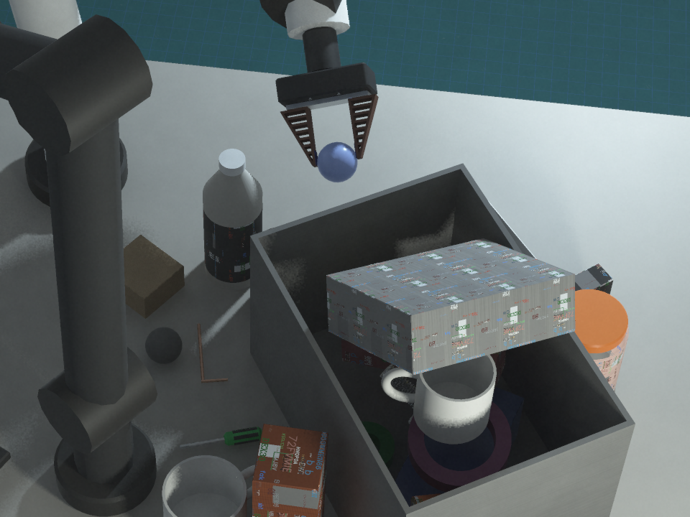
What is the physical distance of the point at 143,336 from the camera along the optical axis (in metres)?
2.305

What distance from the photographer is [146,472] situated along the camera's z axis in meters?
2.151

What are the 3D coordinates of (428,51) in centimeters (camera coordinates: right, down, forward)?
(16.2, -40.5, 383.6)

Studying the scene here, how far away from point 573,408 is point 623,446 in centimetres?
10.7

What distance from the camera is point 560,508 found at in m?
2.064

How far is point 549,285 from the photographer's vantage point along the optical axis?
201.3 cm

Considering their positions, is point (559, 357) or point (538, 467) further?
point (559, 357)

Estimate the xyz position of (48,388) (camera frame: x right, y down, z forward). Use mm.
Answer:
(-305, 134, 2022)

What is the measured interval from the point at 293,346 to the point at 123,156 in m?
0.450

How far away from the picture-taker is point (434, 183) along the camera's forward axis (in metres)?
2.192

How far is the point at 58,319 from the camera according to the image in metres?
2.315

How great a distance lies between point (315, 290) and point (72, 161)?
23.55 inches

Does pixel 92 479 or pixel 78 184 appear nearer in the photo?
pixel 78 184

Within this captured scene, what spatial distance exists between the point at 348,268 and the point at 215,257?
0.170m

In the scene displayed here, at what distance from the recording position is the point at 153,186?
96.33 inches

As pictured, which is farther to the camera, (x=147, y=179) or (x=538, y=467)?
(x=147, y=179)

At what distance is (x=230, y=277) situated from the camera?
7.649 feet
